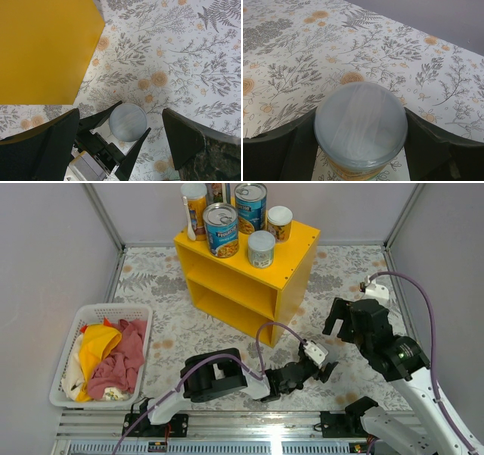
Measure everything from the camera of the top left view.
Moving straight along its axis, the tool tip reaches the level of the short pale-lidded can at (x=128, y=122) after 6 cm.
With the gripper as reference, the short pale-lidded can at (x=128, y=122) sits to the right.
